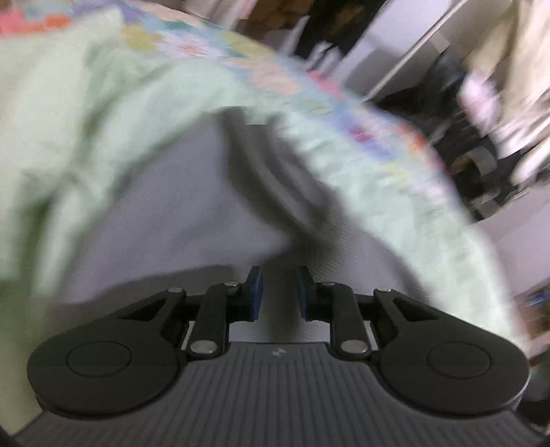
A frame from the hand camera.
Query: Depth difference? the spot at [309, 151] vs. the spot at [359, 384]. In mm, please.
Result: Around 251 millimeters.
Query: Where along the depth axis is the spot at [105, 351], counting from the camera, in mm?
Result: Around 51 millimeters.
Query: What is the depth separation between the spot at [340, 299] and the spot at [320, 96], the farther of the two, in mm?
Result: Around 411 millimeters.
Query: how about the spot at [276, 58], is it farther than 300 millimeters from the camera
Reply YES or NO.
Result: YES.
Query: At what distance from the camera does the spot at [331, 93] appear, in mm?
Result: Around 565 millimeters.
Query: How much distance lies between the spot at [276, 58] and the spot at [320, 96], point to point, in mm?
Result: Around 141 millimeters.
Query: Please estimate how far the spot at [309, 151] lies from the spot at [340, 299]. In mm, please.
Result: Around 239 millimeters.
